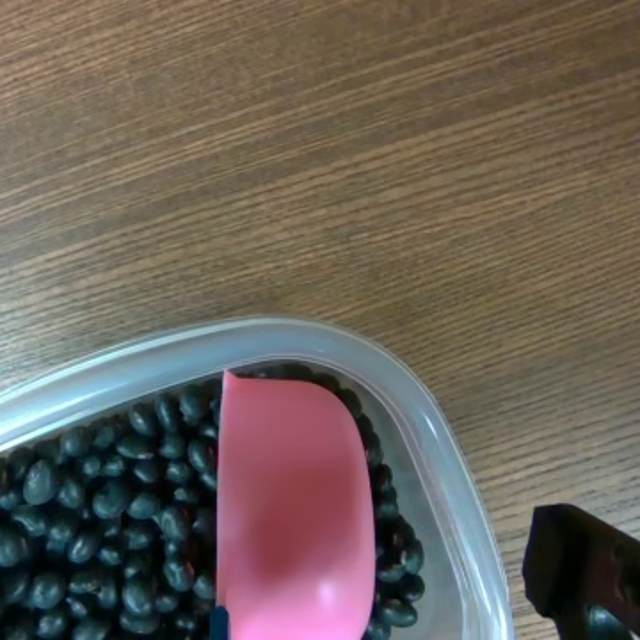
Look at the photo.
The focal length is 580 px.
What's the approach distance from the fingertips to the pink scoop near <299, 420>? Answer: Roughly 3.9 centimeters.
